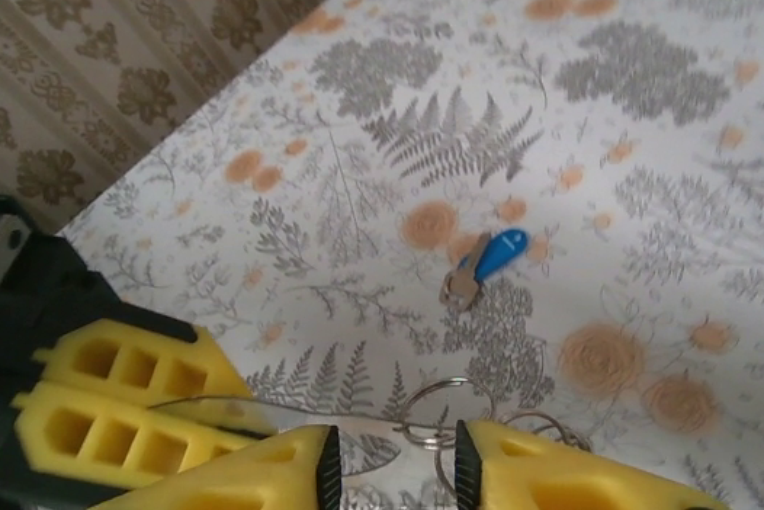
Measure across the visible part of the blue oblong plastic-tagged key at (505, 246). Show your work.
True span: about 3.7 cm
Edges: (477, 267), (525, 232)
Span in the image = sqrt((525 - 477)^2 + (267 - 232)^2) = 59 px
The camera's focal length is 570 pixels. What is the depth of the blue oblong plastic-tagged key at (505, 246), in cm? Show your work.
Distance from the camera = focal length * true span / span in the image = 570 * 3.7 / 59 = 35.7 cm
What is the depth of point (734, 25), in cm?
39.1
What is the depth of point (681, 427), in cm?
25.9
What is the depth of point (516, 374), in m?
0.304
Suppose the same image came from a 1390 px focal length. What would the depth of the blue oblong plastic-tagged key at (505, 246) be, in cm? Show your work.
Distance from the camera = focal length * true span / span in the image = 1390 * 3.7 / 59 = 87.2 cm
